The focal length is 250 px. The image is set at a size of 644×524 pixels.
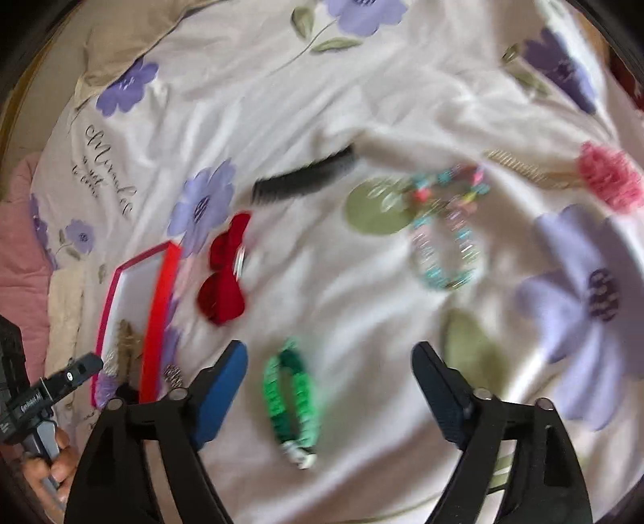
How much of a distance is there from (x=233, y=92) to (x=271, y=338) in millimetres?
425

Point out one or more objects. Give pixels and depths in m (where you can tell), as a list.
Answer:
- pink pompom hair clip [604,181]
- red bow [223,278]: 0.235 m
- box [161,306]: 0.287 m
- beaded bracelet [447,242]
- green bracelet [290,395]
- pink blanket [20,242]

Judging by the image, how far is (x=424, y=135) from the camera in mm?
234

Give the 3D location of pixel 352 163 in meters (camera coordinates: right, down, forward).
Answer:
(0.027, -0.119, 0.240)

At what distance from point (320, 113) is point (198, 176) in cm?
23.2

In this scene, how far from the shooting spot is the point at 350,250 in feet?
0.665

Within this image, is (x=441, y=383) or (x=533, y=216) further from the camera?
(x=533, y=216)

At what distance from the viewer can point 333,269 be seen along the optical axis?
203 millimetres

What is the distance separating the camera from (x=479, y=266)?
0.515 ft

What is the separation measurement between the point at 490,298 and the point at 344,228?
0.437 feet

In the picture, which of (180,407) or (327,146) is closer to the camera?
(180,407)

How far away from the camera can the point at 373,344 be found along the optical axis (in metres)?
0.162

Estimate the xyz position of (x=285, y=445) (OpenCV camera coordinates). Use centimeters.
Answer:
(-2.6, 10.6, 12.9)

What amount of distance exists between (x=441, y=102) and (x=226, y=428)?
1.435ft

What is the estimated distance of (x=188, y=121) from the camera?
348 mm

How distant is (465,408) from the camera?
0.062 metres

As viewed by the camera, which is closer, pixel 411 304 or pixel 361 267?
pixel 411 304

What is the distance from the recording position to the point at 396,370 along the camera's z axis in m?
0.144
